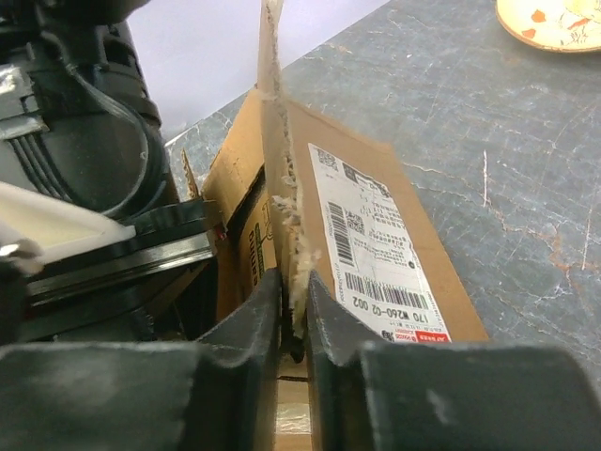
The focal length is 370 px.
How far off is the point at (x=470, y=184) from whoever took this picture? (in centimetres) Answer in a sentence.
The point at (x=470, y=184) has a depth from the camera of 34.9 cm.
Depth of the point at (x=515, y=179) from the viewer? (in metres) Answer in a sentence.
Measured from the camera, the point at (x=515, y=179) is 0.333 m away.
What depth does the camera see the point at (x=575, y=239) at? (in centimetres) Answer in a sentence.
Along the camera's viewing axis, the point at (x=575, y=239) is 28.7 cm out.
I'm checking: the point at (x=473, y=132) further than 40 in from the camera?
no
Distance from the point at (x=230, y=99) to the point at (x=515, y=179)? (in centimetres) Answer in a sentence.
The estimated distance from the point at (x=230, y=99) to the point at (x=515, y=179) is 45.4 cm.
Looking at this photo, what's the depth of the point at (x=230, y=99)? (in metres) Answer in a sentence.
In this image, the depth of the point at (x=230, y=99) is roughly 0.615 m.
